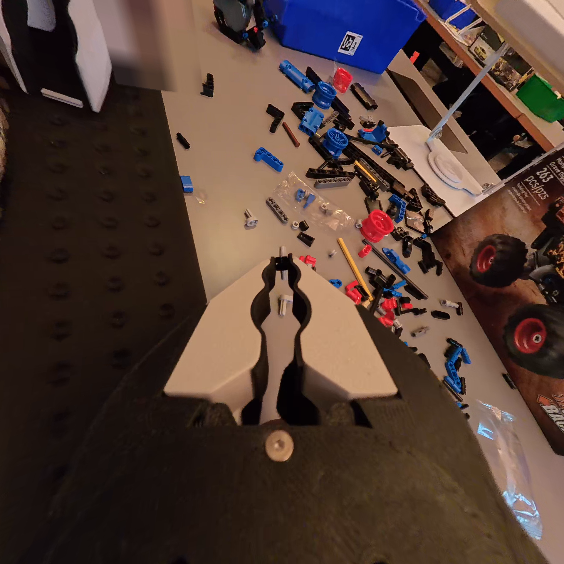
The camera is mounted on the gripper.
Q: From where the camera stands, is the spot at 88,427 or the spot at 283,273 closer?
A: The spot at 88,427.
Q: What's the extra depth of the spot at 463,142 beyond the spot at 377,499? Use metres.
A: 0.500 m.
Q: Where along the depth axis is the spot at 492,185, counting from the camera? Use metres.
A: 0.403 m.
